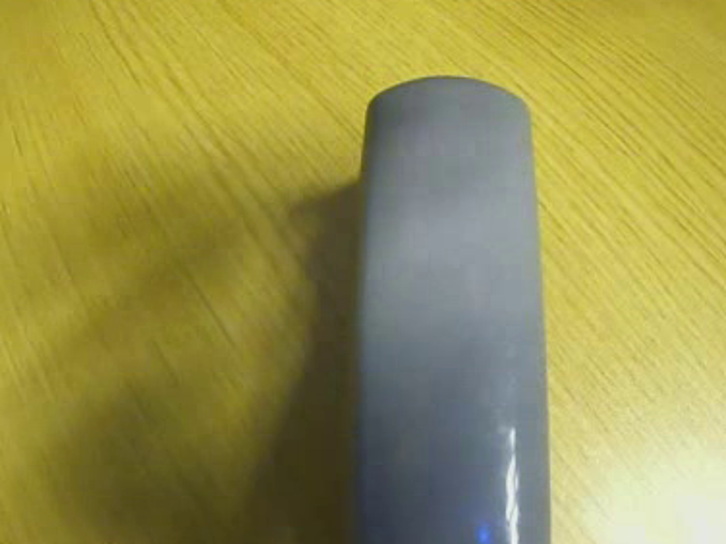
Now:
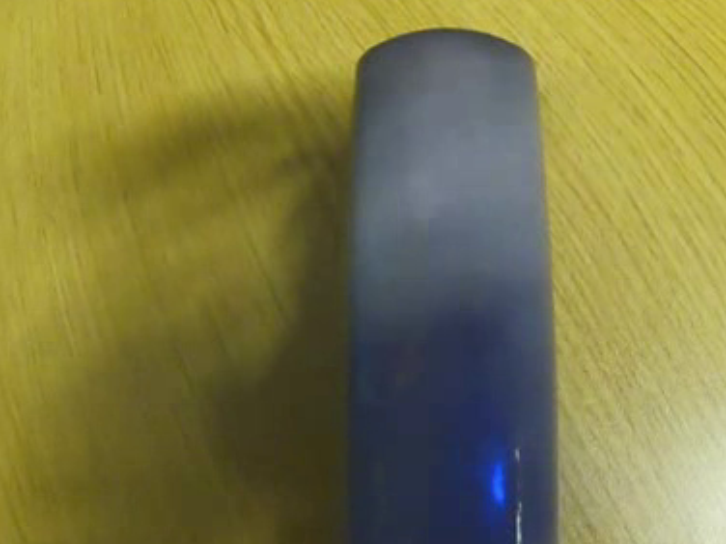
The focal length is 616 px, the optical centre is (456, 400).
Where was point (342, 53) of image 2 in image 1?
[254, 96]
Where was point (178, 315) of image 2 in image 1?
[129, 357]
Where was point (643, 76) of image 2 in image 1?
[532, 91]
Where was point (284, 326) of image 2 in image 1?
[236, 355]
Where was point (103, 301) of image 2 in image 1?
[51, 354]
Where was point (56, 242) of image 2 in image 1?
out of view
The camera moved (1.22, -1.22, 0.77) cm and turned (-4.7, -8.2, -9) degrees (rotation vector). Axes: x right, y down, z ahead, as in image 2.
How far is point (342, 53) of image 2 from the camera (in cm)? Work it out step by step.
In image 1: (254, 96)
Lens distortion: too large to triangulate
Depth by eye ~ 16.1 cm
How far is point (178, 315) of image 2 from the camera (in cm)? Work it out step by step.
In image 1: (129, 357)
Lens distortion: too large to triangulate
Depth by eye ~ 15.5 cm
